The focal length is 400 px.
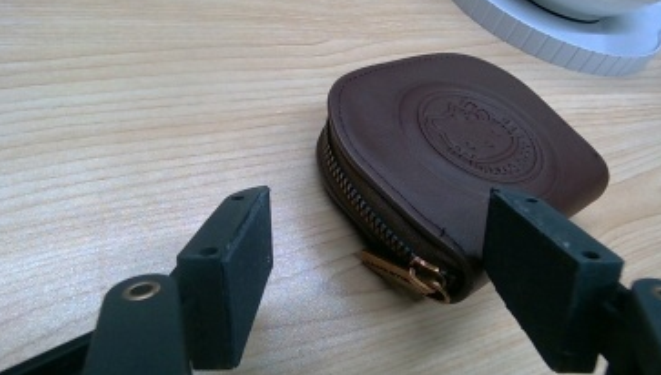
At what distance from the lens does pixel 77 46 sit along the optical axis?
0.545ft

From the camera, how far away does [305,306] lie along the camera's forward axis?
0.396ft

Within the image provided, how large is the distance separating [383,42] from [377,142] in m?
0.12

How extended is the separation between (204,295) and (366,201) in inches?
2.50

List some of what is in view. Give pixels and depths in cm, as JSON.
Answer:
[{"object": "pouch", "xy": [463, 146], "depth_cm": 13.7}]

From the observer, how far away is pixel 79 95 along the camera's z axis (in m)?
0.15

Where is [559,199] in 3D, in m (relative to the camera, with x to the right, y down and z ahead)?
(0.080, 0.004, 0.136)

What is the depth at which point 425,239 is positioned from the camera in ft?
0.37

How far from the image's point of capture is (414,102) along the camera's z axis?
145 millimetres

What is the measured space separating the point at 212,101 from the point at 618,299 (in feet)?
0.49

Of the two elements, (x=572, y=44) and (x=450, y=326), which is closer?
(x=450, y=326)

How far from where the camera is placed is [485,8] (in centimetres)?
25.4

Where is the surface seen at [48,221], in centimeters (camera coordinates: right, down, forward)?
(-8.5, 1.0, 12.0)

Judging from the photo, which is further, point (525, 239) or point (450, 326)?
point (450, 326)

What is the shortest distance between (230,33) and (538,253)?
0.17 metres

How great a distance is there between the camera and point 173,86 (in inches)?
6.48

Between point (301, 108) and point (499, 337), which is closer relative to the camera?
point (499, 337)

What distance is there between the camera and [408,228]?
0.376ft
